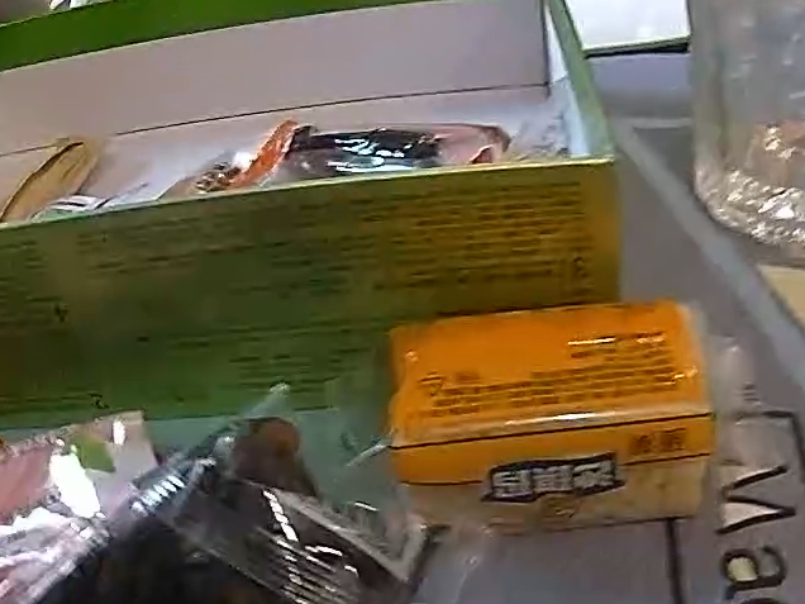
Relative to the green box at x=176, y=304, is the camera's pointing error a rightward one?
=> yes
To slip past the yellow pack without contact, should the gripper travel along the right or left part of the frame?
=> left
